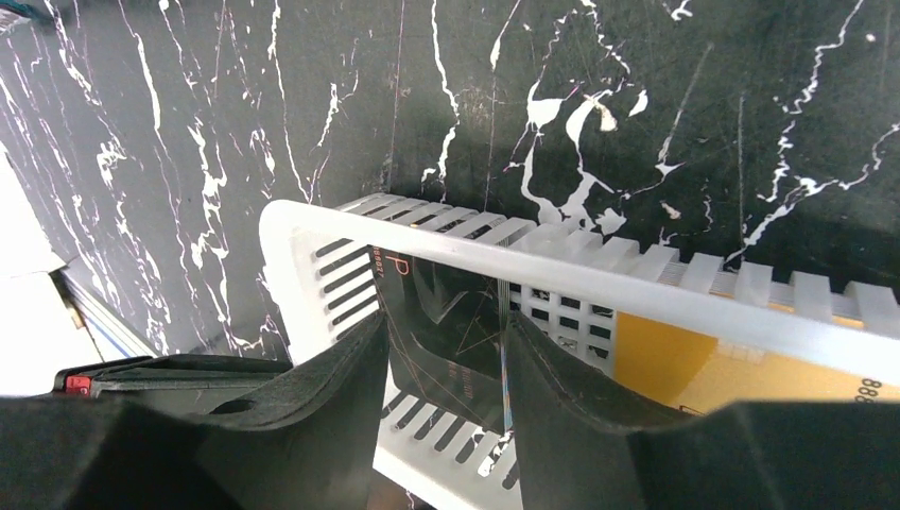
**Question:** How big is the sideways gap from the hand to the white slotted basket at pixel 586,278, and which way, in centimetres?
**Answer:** right by 2.9 centimetres

